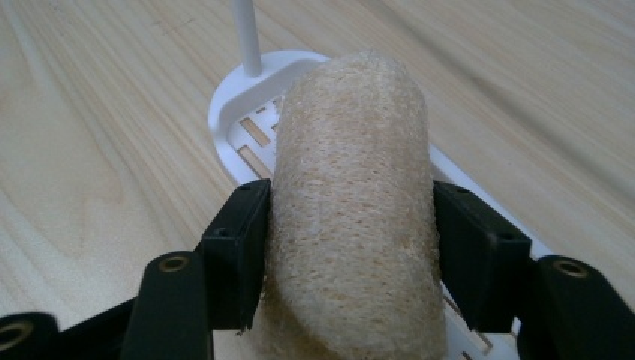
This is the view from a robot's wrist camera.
Q: From where the camera stands, is the white rack at (231, 113) or the point at (503, 84) closer?
A: white rack at (231, 113)
Q: Between the point at (472, 233) and the point at (152, 15), how much farther out is the latter? I need it in centimetres. Leave out the unit.
A: 10.0
Q: Is the point at (577, 275) more remote from the camera than the point at (587, 27)?
A: no
Q: Seen from the camera, which is farther off, the point at (485, 21) or the point at (572, 195)?
A: point at (485, 21)
